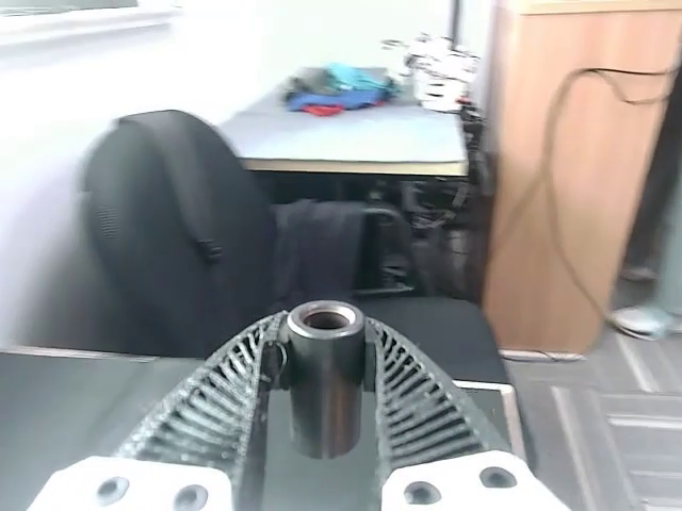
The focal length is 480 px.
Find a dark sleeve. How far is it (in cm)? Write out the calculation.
Position in the image: (325, 384)
Edge pixels: (320, 458), (323, 300)
Apparent size = sqrt((323 - 320)^2 + (458 - 300)^2) = 158 px
Physical size: about 4.2 cm
Depth = focal length * physical size / apparent size = 480 * 4.2 / 158 = 12.8 cm
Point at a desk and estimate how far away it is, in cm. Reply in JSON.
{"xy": [352, 132], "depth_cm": 84.8}
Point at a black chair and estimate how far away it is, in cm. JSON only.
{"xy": [161, 224], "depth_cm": 54.3}
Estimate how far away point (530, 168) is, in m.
0.890
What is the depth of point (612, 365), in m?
1.105
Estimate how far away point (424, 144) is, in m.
0.787
